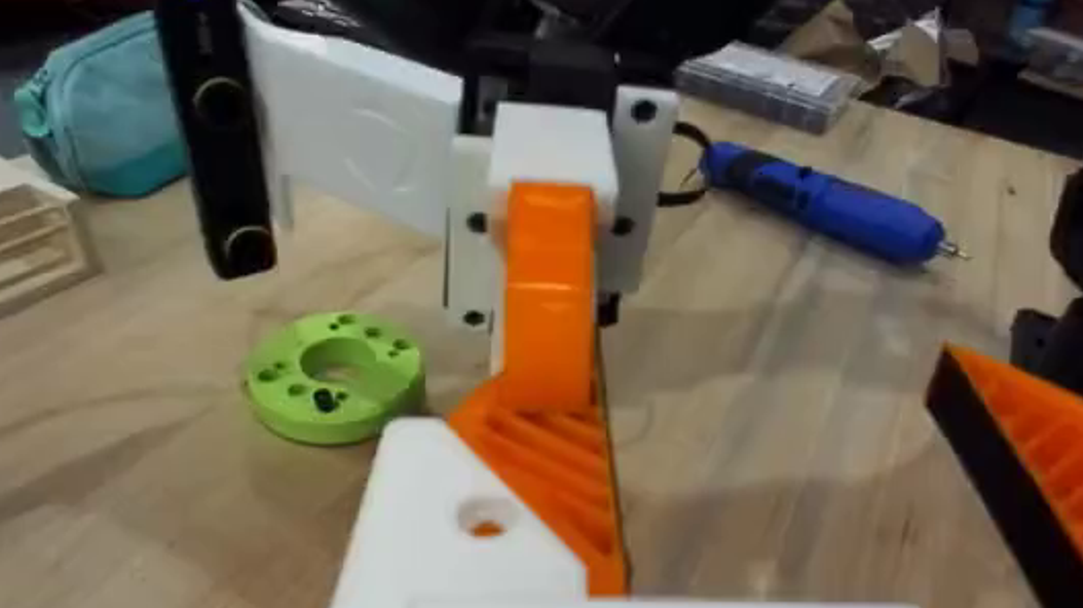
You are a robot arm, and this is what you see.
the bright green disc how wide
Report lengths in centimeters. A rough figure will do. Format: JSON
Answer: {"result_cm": 9}
